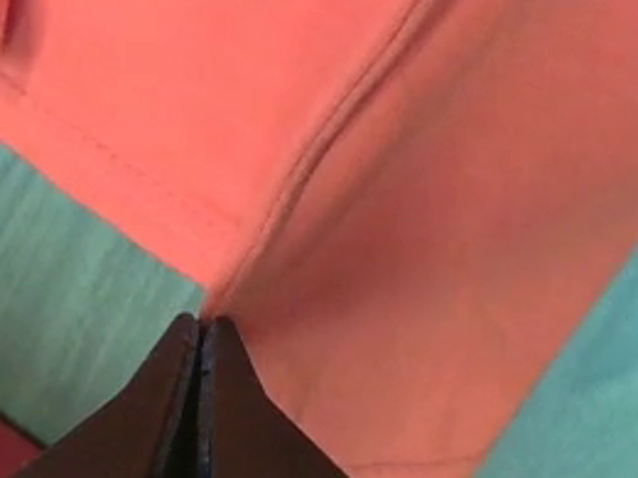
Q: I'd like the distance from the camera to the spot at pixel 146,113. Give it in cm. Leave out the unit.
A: 21.3
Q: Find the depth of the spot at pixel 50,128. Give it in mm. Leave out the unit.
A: 223
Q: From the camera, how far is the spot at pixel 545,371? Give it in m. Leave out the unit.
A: 0.205
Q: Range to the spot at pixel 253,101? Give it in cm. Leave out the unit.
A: 20.3
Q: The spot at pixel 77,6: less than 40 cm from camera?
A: yes
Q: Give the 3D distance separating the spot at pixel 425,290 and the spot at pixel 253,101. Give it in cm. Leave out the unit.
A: 5.4
